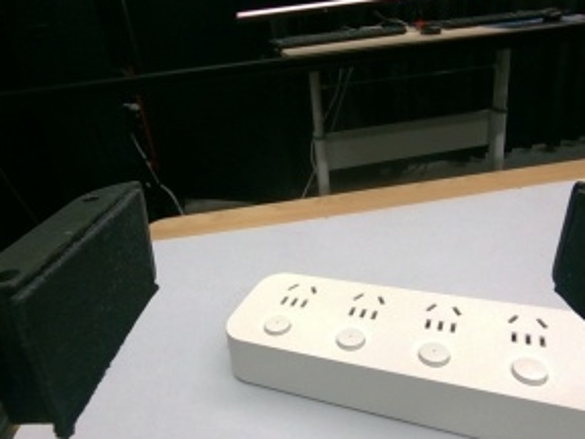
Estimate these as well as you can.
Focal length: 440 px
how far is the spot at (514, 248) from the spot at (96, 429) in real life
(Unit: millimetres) 320
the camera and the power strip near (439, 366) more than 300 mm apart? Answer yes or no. no
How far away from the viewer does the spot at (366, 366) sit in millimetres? 210
